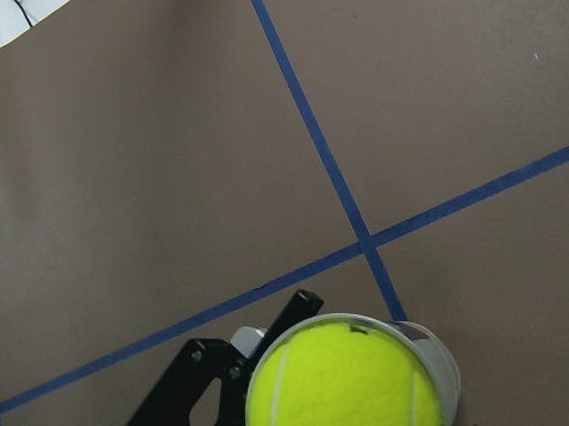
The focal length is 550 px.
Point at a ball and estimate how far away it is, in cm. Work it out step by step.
Location: (339, 395)
Endpoints: (249, 391), (436, 391)
Span in the image = 436 - 249 = 187 px
Real span ~ 6.1 cm
Distance from the camera = focal length * real span / span in the image = 550 * 6.1 / 187 = 17.9 cm
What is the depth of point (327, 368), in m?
0.17
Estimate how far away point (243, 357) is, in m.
0.23
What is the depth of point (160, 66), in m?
0.56
